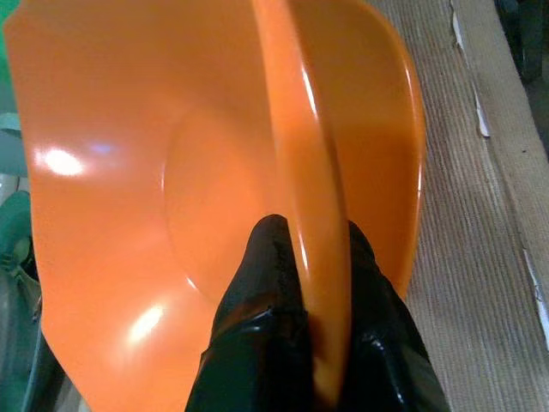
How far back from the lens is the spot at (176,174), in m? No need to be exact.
0.18 m
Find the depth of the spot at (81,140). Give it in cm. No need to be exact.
19 cm
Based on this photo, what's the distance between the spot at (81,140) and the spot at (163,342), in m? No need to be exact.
0.12 m
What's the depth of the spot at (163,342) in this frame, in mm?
180 mm
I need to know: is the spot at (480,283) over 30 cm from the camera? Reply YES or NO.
NO
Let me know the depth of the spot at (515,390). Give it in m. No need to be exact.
0.11 m
